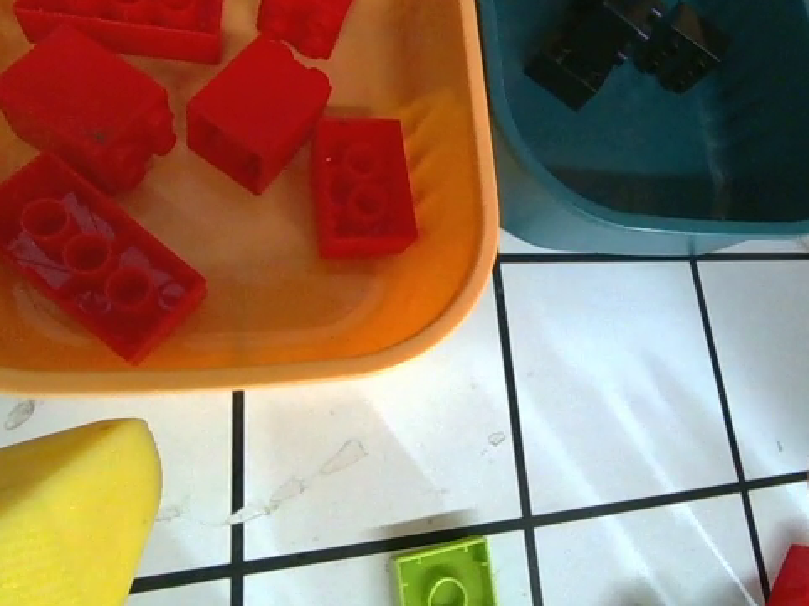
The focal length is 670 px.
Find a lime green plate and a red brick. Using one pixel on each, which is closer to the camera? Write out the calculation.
Lime green plate: pixel (443, 579), depth ≈ 21.1 cm
Red brick: pixel (808, 579), depth ≈ 25.5 cm
Depths: 21.1 < 25.5
Closer: lime green plate
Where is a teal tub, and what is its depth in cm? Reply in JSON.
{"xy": [779, 190], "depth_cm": 29.6}
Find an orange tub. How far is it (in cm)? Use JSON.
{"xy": [443, 224], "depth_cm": 22.7}
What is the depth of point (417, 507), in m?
0.23
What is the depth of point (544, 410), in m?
0.26
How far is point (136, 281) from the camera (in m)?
0.20
